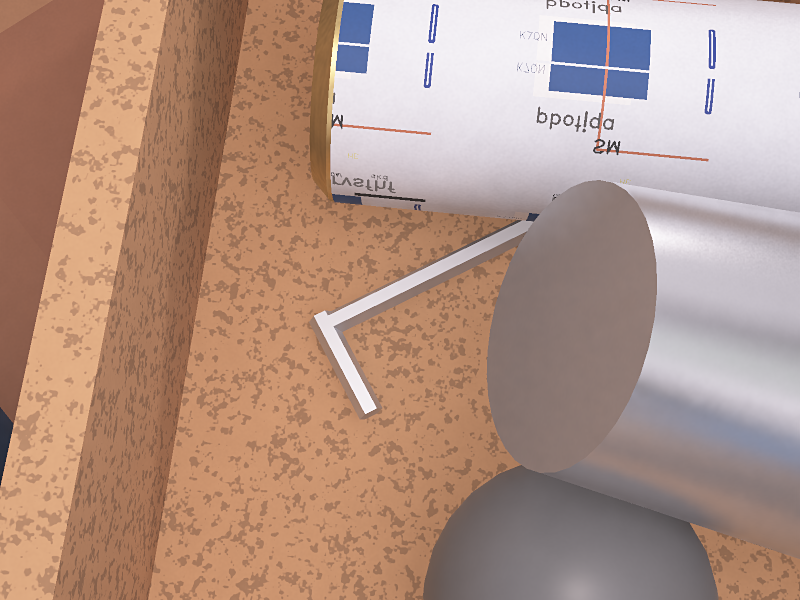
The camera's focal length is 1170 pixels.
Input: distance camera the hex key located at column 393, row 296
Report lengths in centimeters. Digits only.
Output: 27
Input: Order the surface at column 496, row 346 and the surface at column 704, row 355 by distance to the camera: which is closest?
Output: surface at column 704, row 355
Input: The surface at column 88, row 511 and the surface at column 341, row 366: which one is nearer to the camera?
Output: surface at column 88, row 511
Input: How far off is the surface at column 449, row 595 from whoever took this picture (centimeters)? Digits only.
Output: 21
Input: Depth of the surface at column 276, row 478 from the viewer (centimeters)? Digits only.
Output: 27
